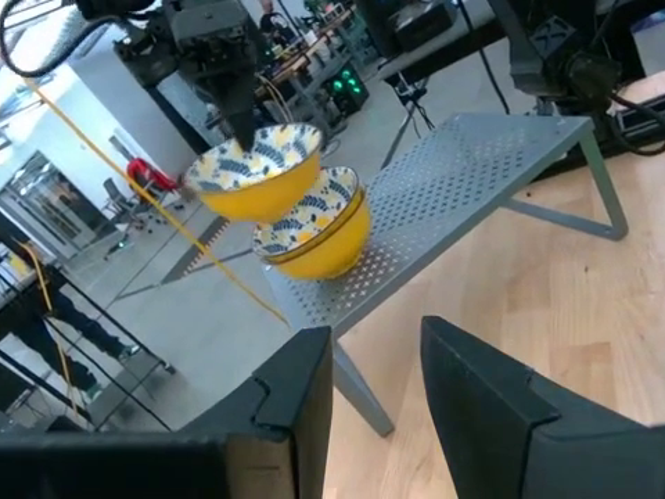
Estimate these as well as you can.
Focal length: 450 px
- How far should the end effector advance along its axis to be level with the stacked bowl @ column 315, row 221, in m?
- 0.267 m or so.
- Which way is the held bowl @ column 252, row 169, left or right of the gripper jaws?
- left
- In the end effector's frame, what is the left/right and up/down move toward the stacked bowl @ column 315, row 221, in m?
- You'd move 0.023 m left and 0.047 m down.
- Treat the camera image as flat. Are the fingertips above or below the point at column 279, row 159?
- The fingertips appear below the point at column 279, row 159 in the camera image.
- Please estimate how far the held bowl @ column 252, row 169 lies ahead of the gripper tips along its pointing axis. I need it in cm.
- Approx. 33.9 cm.
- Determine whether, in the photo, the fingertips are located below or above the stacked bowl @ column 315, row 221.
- The fingertips appear below the stacked bowl @ column 315, row 221 in the photo.
